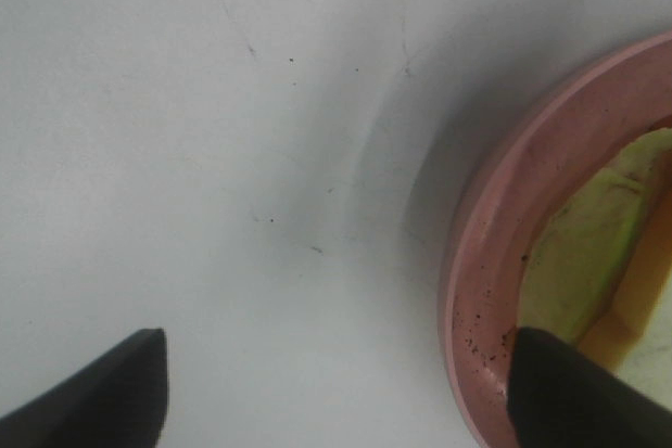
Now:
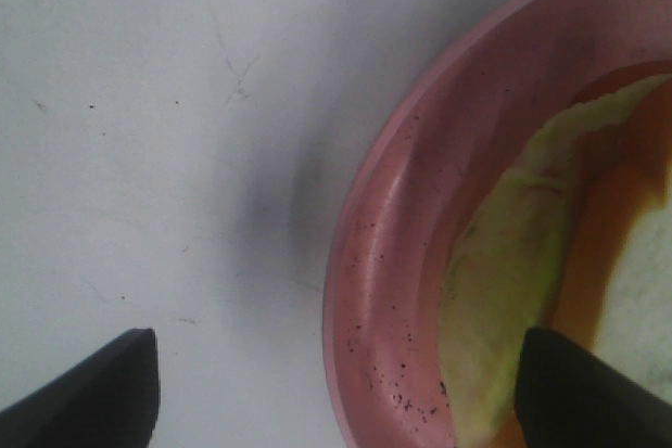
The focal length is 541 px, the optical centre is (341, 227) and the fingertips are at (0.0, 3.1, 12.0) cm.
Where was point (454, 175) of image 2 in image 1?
[553, 168]
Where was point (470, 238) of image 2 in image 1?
[562, 217]
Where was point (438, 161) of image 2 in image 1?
[544, 155]
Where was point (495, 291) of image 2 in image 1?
[573, 262]
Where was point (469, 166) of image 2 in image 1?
[565, 163]
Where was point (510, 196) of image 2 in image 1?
[599, 190]
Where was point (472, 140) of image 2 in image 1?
[572, 144]
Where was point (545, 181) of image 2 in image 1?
[628, 182]
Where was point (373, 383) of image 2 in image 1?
[455, 325]
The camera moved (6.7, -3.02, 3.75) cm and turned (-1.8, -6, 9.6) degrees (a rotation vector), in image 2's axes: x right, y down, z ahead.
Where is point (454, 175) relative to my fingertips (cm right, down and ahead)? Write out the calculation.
Same point in image 1: (553, 168)
Lens distortion: small
With the camera's turn undone = (553, 168) rotated by (1.8, 6, -9.6) degrees = (607, 106)
Disparity in x = 607 - 454 = 153 px
Pixels from centre = 607 - 341 = 266 px
Depth = (focal length · move right - pixels from centre · move ahead) / disparity = (541 · 6.7 - 266 · 3.75) / 153 = (3624.7 - 997.5) / 153 = 2627.2 / 153 = 17.2 cm
Right of the camera = (x - centre x) · depth / focal length = (454 - 341) · 17.2 / 541 = 3.6 cm
Down from the camera = (y - centre y) · depth / focal length = (175 - 227) · 17.2 / 541 = -1.7 cm
From the fingertips = (right, down, depth) - fingertips = (3.6, -1.7, 17.2) - (0.0, 3.1, 12.0) = (3.6, -4.8, 5.2) cm
Is that point where the fingertips would close? no
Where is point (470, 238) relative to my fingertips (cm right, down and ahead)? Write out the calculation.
Same point in image 1: (562, 217)
Lens distortion: small
With the camera's turn undone = (562, 217) rotated by (1.8, 6, -9.6) degrees = (625, 156)
Disparity in x = 625 - 470 = 155 px
Pixels from centre = 625 - 341 = 284 px
Depth = (focal length · move right - pixels from centre · move ahead) / disparity = (541 · 6.7 - 284 · 3.75) / 155 = (3624.7 - 1065) / 155 = 2559.7 / 155 = 16.5 cm
Right of the camera = (x - centre x) · depth / focal length = (470 - 341) · 16.5 / 541 = 3.9 cm
Down from the camera = (y - centre y) · depth / focal length = (238 - 227) · 16.5 / 541 = 0.3 cm
From the fingertips = (right, down, depth) - fingertips = (3.9, 0.3, 16.5) - (0.0, 3.1, 12.0) = (3.9, -2.8, 4.5) cm
Is that point where the fingertips would close? no
